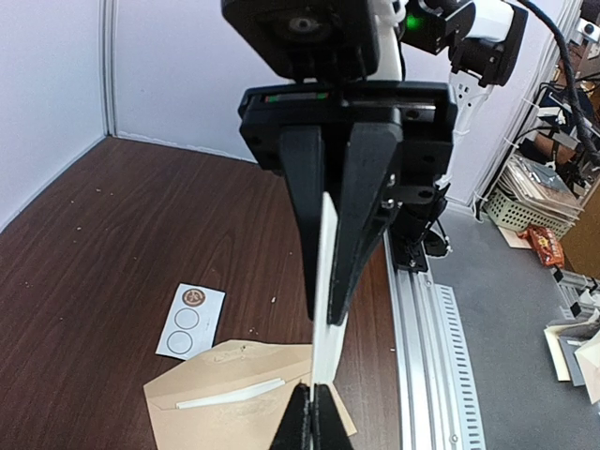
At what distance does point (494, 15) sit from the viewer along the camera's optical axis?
24.9 centimetres

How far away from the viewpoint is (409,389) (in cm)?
37.1

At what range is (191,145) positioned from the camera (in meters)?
0.745

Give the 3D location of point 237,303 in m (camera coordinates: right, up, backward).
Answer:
(-0.097, -0.095, -0.422)

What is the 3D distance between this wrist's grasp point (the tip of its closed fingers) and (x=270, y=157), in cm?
11.5

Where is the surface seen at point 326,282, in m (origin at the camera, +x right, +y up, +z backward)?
(0.007, -0.017, -0.112)

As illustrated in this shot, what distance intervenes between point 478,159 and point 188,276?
2.328 ft

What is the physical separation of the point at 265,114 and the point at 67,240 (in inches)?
18.89

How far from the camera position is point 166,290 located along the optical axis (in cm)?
40.8

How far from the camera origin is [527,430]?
1.088ft

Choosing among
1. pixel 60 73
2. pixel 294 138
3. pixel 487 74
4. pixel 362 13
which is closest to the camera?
pixel 362 13

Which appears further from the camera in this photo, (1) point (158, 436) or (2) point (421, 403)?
(2) point (421, 403)

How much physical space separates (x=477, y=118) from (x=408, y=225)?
1.116ft

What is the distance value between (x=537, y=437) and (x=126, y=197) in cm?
81.6

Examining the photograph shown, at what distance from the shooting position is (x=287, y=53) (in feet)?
0.314

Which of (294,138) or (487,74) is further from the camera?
(487,74)

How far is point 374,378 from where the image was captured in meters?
0.378

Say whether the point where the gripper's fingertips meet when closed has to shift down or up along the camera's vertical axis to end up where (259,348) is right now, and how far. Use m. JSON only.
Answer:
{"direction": "down", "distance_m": 0.076}

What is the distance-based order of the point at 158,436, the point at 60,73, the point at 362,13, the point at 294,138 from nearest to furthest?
the point at 362,13 → the point at 294,138 → the point at 158,436 → the point at 60,73

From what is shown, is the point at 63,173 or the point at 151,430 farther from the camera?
the point at 63,173

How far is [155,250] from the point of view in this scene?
0.453 metres

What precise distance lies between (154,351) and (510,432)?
0.501 m

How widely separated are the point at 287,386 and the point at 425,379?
0.192m

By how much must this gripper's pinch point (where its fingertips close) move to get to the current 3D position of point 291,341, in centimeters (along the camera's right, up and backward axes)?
(-2.4, -8.7, -30.3)

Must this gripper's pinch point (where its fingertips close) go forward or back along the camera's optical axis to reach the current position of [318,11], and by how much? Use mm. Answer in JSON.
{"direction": "back", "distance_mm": 21}

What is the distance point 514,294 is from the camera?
55.5cm

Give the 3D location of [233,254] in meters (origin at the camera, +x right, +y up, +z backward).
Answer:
(-0.117, -0.031, -0.486)
